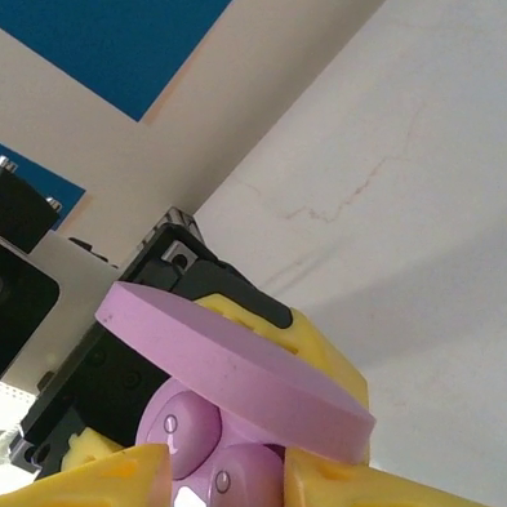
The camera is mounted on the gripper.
**gripper to the pink earbud @ column 245, row 498 move?? left right up down fwd back
(in centimetres) Reply in plain English.**
The pink earbud @ column 245, row 498 is 0.3 centimetres to the right, 0.2 centimetres down and 0.6 centimetres back.

